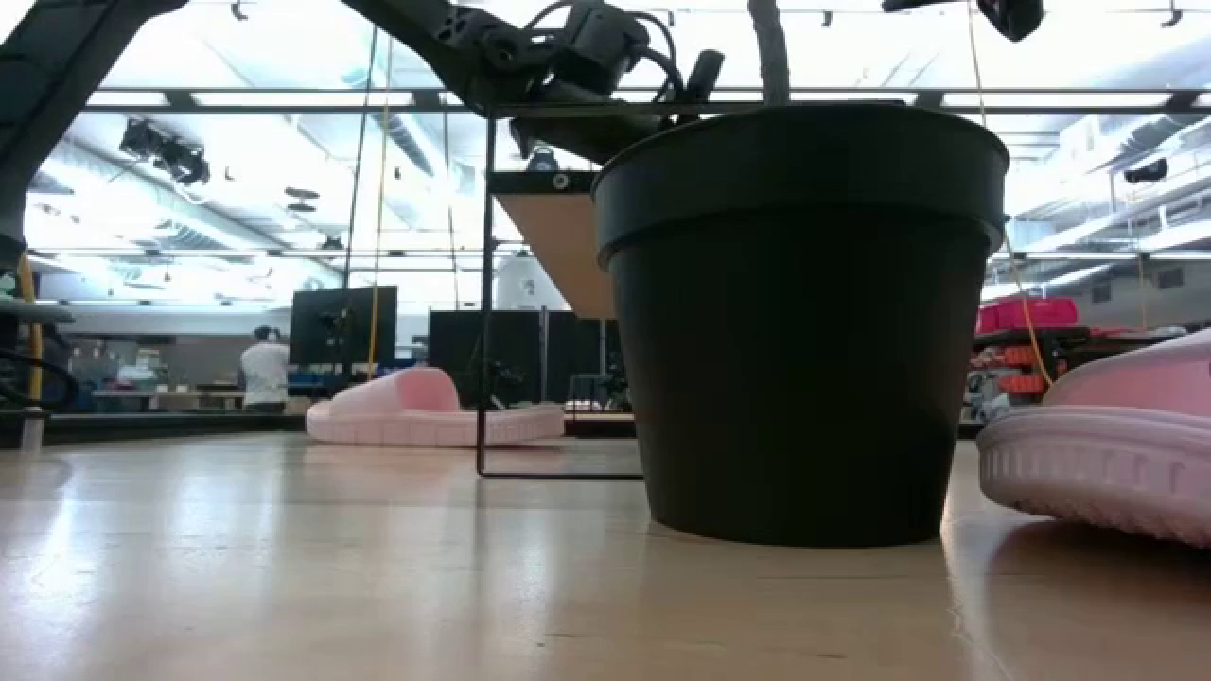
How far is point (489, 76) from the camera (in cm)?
48.9
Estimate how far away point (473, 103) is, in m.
0.528
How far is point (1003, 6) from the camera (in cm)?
50.3
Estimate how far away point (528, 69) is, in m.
0.507
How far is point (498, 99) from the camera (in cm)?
50.9
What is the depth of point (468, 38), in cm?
48.6
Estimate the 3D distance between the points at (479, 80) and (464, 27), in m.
0.041
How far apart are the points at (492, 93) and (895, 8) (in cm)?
32.8
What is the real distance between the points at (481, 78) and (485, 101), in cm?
2.8
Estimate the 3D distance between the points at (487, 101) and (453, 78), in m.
0.034
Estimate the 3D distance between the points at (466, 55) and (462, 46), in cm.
0.8
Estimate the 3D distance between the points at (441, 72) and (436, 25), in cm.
3.8
